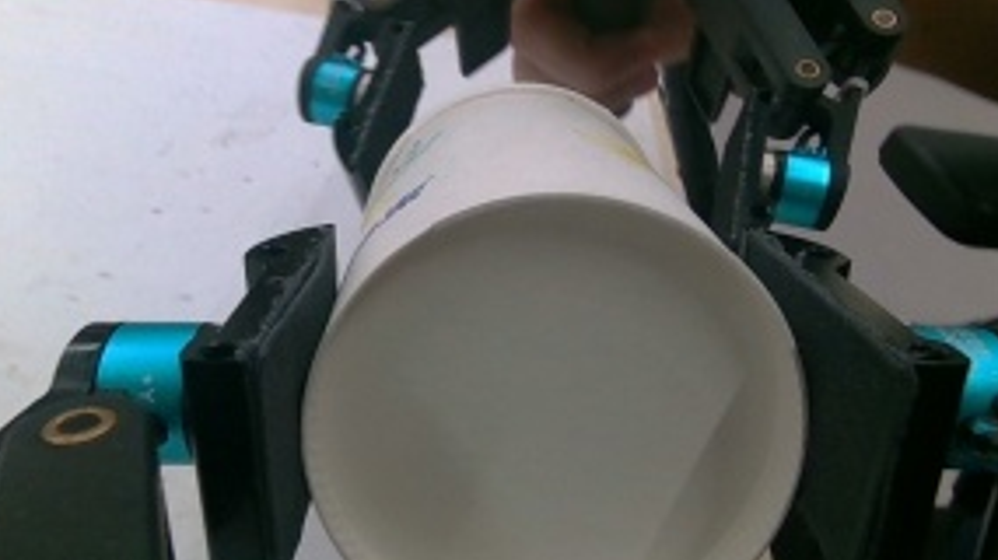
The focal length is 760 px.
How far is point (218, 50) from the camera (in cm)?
43.5
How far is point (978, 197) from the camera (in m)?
0.32
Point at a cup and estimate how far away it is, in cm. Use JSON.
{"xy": [555, 397], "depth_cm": 8.0}
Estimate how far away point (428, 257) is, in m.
0.08
